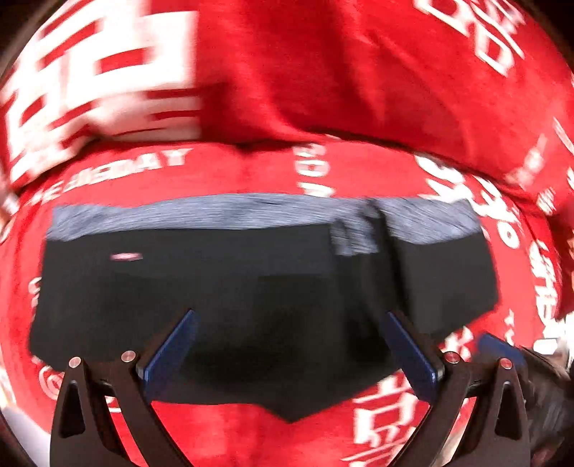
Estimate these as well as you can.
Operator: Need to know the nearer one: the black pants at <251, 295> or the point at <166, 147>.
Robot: The closer one is the black pants at <251, 295>.
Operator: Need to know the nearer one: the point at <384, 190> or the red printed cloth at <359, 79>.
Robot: The closer one is the red printed cloth at <359, 79>.
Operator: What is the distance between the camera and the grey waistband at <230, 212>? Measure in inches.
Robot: 7.9 inches, roughly.
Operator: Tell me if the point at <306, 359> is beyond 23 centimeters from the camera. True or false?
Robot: False
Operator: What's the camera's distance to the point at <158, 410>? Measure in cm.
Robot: 14.4 centimeters or so.
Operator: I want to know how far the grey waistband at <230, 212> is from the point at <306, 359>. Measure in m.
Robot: Around 0.150 meters.
